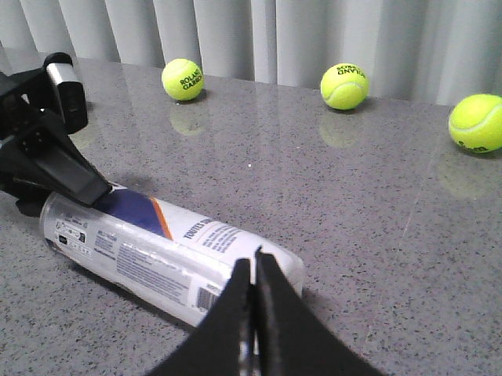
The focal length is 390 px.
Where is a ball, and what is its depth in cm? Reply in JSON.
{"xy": [474, 123], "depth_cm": 43.5}
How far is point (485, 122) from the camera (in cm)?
43.0
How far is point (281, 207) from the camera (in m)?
0.400
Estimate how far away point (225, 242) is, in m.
0.261
